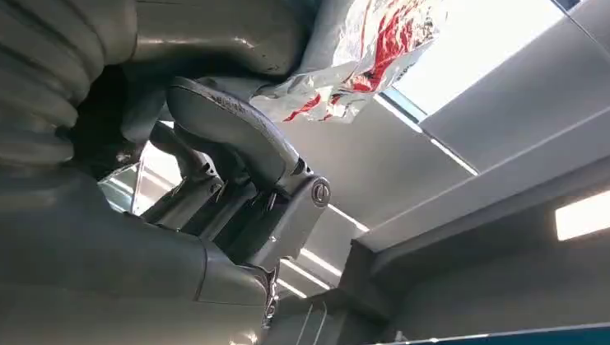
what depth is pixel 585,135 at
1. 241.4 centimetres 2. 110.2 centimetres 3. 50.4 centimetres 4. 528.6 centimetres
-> 1. 241.4 centimetres
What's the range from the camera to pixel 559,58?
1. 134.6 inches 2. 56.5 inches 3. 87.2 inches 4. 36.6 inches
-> 3. 87.2 inches
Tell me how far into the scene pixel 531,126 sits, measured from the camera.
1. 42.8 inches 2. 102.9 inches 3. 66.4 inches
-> 2. 102.9 inches
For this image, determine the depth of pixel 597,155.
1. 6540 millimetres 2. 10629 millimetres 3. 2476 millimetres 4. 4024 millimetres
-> 3. 2476 millimetres
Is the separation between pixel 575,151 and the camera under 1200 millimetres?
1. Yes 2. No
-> 2. No
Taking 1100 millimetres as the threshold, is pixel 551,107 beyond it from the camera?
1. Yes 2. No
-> 1. Yes
